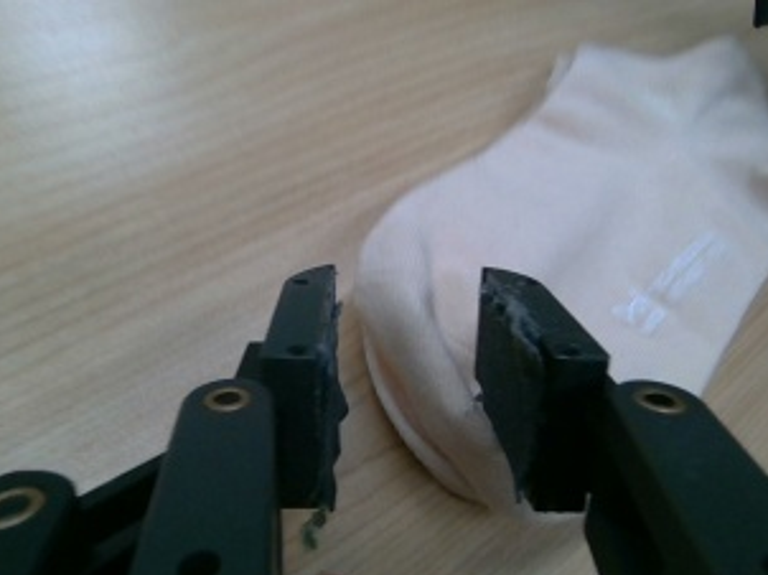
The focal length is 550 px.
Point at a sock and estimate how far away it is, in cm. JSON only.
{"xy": [644, 197], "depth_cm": 17.1}
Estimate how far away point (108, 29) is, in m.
0.17
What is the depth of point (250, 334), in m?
0.12
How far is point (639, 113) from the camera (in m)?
0.18
